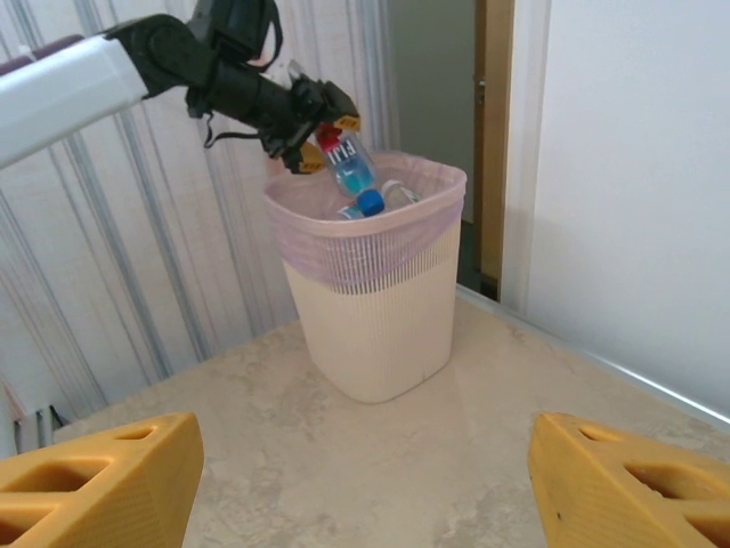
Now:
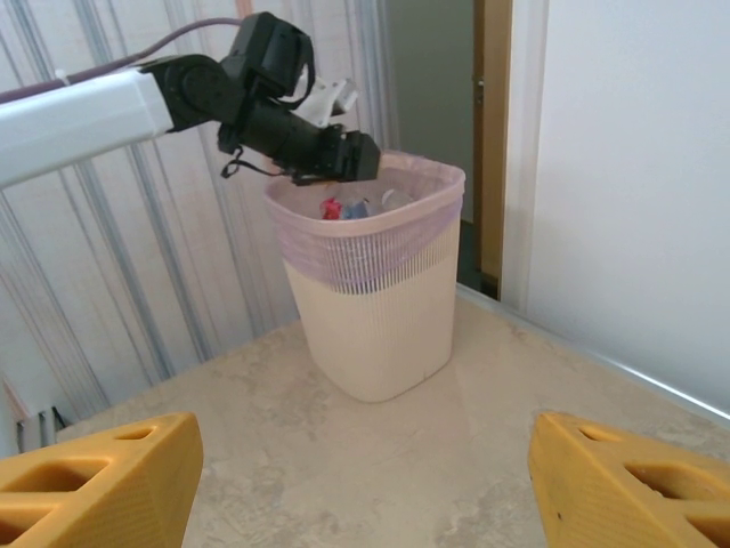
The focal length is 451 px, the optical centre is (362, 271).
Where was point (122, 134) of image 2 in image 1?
moved
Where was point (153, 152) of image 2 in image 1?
[152, 151]
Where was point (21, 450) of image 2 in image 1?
[19, 449]
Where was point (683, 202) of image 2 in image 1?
[684, 205]
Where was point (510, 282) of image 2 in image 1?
[510, 283]
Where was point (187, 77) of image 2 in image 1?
moved
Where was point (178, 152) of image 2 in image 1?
[178, 151]
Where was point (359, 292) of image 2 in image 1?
[359, 293]
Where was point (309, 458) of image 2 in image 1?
[307, 459]
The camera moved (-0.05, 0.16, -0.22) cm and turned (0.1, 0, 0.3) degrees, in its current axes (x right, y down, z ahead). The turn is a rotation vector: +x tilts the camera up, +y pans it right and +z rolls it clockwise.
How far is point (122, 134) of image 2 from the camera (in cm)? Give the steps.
Same point in image 1: it moved, so can't triangulate
Depth: about 37.1 cm
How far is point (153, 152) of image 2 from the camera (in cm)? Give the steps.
Same point in image 1: (152, 151)
Lens distortion: small
Corrected for the turn = (152, 151) rotated by (-0.1, 0, -0.3) degrees = (151, 153)
Parallax in x = 151 - 153 = -2 px, too small to triangulate
Depth: about 70.6 cm
